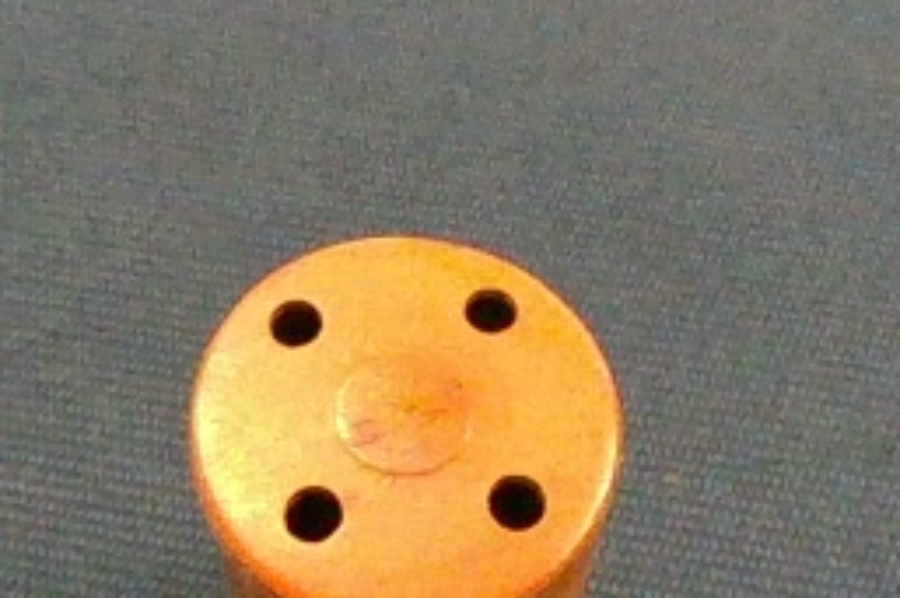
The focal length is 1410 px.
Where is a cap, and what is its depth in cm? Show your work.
Pixel: (407, 519)
Edges: (226, 569), (620, 457)
Size in the image = √((620 - 226)² + (569 - 457)²) = 410 px
True size ≈ 4.2 cm
Depth = focal length · true size / size in the image = 1410 · 4.2 / 410 = 14.4 cm
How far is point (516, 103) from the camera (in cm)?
28.0
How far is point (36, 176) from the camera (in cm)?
26.9
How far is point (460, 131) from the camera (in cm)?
27.6
